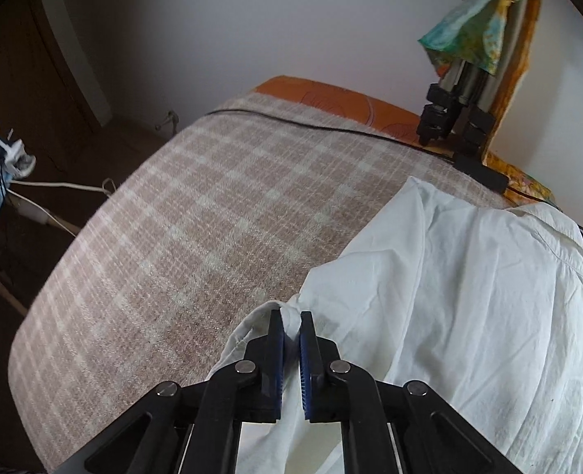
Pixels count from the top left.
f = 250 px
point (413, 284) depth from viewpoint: 14.3 cm
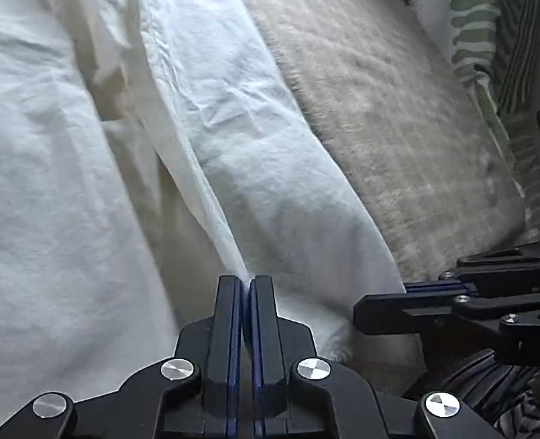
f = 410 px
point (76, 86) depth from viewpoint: 15.1 cm
